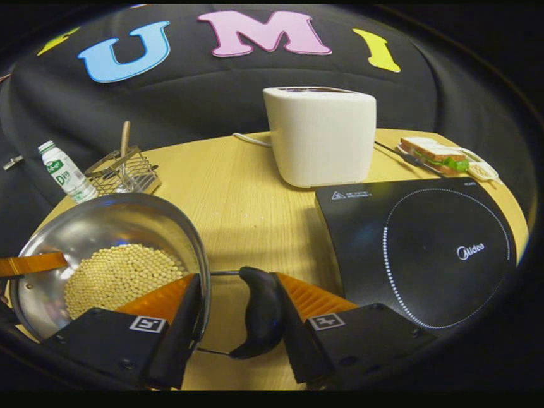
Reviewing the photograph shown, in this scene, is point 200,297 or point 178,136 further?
point 178,136

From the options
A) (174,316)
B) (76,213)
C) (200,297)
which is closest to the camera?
(174,316)

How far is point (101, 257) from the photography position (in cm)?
16.4

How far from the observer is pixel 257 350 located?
0.074 meters

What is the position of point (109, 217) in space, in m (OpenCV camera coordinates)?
(-0.202, 0.017, 0.176)

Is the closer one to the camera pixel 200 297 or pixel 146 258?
pixel 200 297

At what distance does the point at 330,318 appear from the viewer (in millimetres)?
70

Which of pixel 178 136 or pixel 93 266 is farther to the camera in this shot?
pixel 178 136

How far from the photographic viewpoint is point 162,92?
1.514 feet

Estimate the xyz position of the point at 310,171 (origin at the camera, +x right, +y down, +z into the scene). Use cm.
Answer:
(5.8, -5.4, 27.3)

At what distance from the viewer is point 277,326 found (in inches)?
3.32

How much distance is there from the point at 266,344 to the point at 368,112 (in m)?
0.286

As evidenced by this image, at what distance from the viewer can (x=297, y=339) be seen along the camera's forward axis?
0.064 m

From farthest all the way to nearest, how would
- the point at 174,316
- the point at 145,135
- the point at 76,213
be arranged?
the point at 145,135 → the point at 76,213 → the point at 174,316

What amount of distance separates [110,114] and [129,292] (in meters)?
0.747

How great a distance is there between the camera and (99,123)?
1.433 feet

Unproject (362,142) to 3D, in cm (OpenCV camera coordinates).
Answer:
(13.4, -9.9, 23.3)

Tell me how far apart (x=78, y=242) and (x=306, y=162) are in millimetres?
355

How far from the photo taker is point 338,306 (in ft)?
0.287

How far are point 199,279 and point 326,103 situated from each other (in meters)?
0.241

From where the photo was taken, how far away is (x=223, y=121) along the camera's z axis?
0.612 m

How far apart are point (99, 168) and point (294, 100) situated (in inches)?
24.35

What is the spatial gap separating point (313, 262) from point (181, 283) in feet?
0.469
